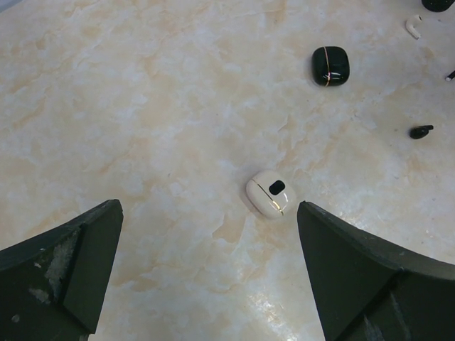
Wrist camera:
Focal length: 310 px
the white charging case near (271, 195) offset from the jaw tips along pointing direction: 113 millimetres
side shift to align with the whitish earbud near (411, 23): 277 millimetres right
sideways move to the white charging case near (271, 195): 70 millimetres right
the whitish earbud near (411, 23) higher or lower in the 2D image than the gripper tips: higher
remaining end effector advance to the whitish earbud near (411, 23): 337 millimetres
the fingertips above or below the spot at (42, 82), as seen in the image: below
